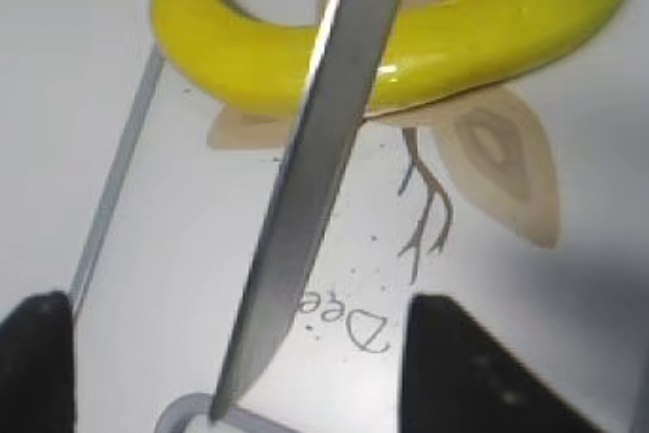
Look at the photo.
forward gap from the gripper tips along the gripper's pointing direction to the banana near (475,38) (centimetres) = 20.5
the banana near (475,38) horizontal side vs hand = right
